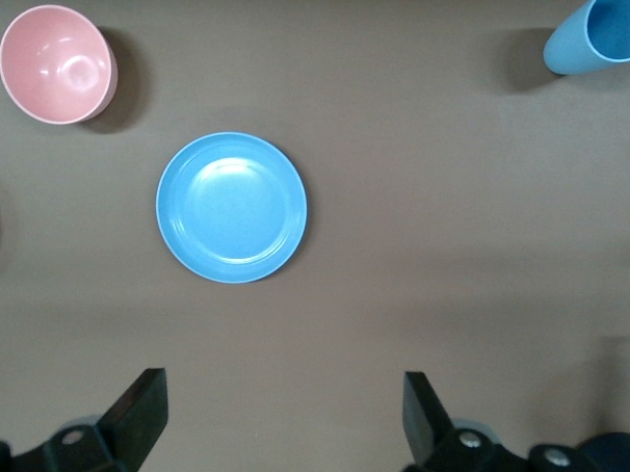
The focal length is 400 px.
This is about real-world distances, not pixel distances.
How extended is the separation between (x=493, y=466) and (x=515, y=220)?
0.494 metres

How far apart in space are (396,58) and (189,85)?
0.269 m

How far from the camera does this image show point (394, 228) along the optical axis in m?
0.540

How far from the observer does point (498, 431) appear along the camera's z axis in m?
0.579

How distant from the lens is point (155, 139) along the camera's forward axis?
1.755 ft

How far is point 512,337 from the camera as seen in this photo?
1.825ft

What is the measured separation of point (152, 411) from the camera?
0.447 ft

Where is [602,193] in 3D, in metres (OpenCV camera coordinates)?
(0.378, -0.055, 0.522)

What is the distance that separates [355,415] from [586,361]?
1.097 ft

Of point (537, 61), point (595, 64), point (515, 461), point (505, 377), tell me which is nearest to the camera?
point (515, 461)

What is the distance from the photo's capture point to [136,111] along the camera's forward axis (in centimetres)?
53.0

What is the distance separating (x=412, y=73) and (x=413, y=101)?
0.035 metres

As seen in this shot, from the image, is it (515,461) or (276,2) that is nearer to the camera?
(515,461)

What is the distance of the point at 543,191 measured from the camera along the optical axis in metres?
0.525

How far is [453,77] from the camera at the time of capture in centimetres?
50.8

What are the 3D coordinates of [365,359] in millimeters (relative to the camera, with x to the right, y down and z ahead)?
(71, 174, 569)

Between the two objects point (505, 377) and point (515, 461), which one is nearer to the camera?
point (515, 461)

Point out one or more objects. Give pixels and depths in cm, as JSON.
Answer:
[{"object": "blue plate", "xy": [232, 206], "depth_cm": 53.8}]
